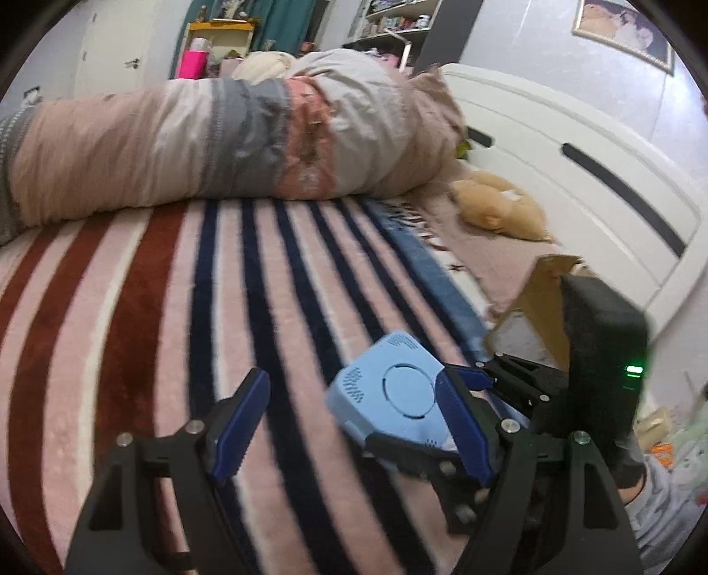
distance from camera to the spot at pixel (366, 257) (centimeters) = 46
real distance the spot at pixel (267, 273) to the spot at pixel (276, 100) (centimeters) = 33
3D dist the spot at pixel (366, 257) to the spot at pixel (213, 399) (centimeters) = 33
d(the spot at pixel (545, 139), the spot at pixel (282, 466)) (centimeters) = 111
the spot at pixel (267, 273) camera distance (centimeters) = 36
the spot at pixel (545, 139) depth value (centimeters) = 64
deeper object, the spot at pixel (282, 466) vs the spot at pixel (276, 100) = spot at pixel (276, 100)
